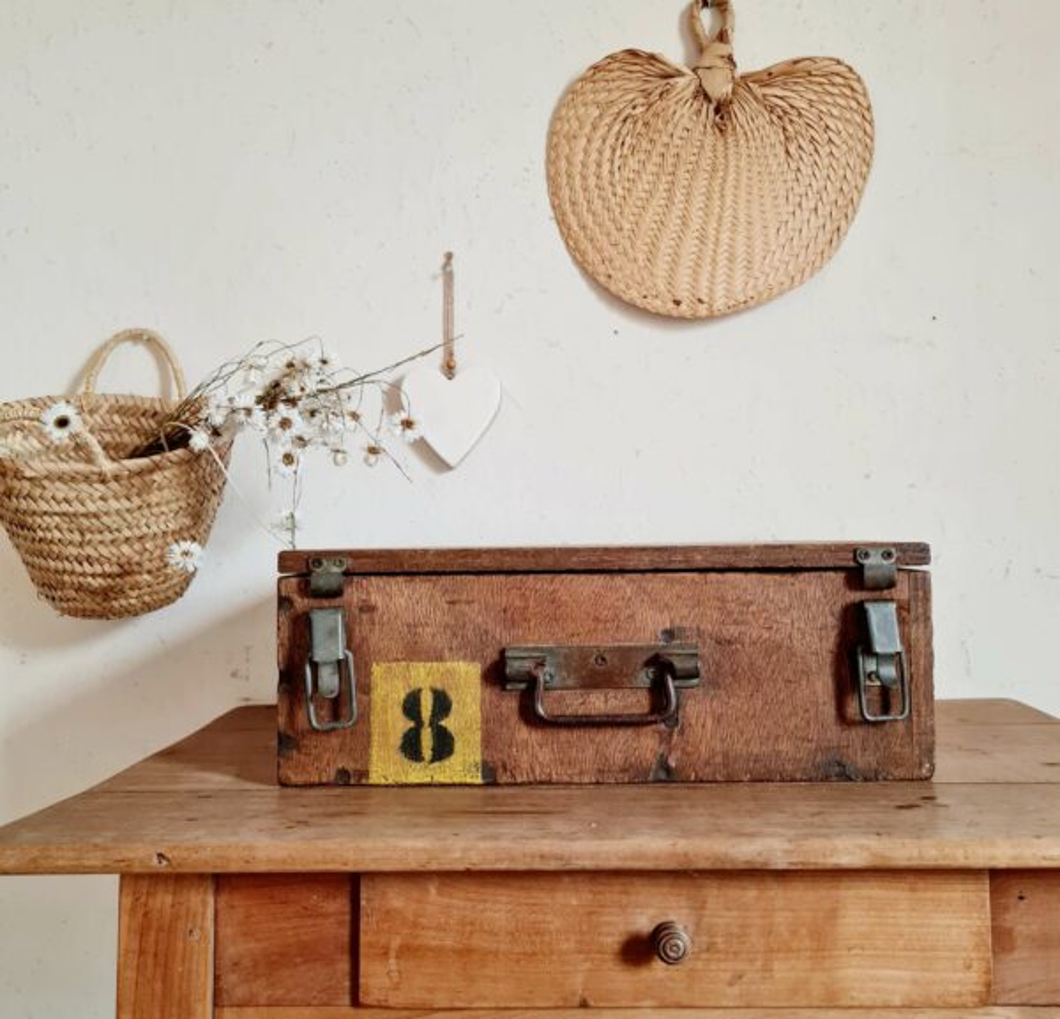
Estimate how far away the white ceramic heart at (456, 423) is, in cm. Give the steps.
Edge pixels: (457, 370), (456, 466)
True size ~ 14.7 cm
Size in the image = sqrt((457 - 456)**2 + (466 - 370)**2) = 96 px
Focal length ~ 920 px
Distance = focal length * true size / size in the image = 920 * 14.7 / 96 = 140.9 cm
